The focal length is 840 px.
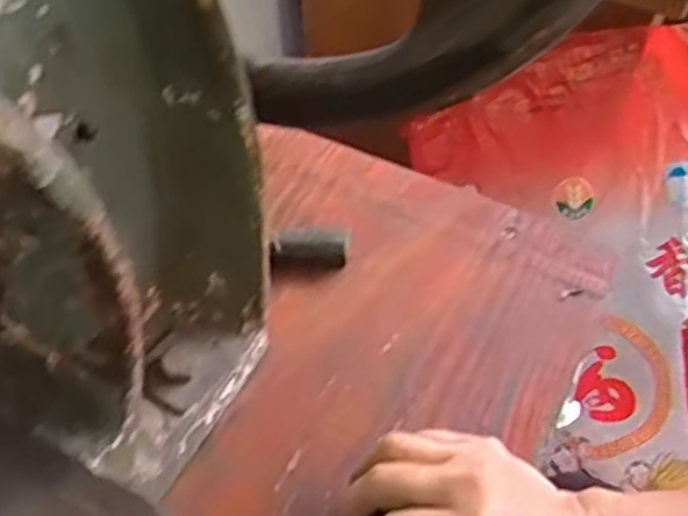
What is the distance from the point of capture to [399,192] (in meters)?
0.56

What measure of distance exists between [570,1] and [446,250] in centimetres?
23.1

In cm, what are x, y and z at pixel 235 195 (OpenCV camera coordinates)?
(-5.4, -3.1, 41.9)

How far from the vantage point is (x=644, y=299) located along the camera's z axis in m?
0.87

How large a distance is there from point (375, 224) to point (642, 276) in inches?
17.47

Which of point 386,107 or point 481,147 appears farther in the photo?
point 481,147

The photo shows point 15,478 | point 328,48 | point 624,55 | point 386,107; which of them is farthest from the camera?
point 328,48

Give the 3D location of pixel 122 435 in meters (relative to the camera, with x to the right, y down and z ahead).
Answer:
(-0.093, 0.075, 0.359)

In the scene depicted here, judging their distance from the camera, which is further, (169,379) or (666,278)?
(666,278)

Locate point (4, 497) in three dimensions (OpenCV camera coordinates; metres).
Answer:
(-0.126, 0.089, 0.317)

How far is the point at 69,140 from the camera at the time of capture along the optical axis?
1.149 ft

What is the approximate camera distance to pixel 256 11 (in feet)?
3.58

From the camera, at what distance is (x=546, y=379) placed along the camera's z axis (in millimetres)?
472

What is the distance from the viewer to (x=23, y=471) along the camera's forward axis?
0.33 m

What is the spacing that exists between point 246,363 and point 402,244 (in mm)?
134

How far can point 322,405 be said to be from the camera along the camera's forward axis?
0.45 m

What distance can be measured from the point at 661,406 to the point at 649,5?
0.42 meters

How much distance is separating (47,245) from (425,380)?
0.23 metres

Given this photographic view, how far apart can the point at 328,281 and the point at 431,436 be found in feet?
0.47

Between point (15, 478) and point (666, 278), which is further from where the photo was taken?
point (666, 278)

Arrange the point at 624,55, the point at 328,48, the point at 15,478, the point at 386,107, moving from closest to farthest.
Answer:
the point at 15,478 < the point at 386,107 < the point at 624,55 < the point at 328,48

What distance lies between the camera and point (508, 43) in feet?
1.10

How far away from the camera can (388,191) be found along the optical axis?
1.833 ft
